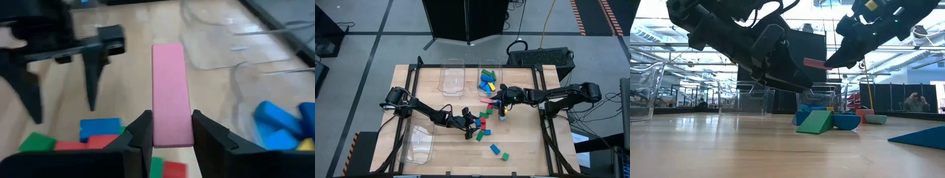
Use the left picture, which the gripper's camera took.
Operator: Not the length, the width: how wide is the long pink block at (169, 94)? I need it in mm. A rough figure will do. Don't use digits.
Robot: twenty-four millimetres
Operator: how far away is the long pink block at (169, 94) from the camera in this shot
I need it in mm. A rough figure will do. Don't use digits.
Robot: one hundred seven millimetres
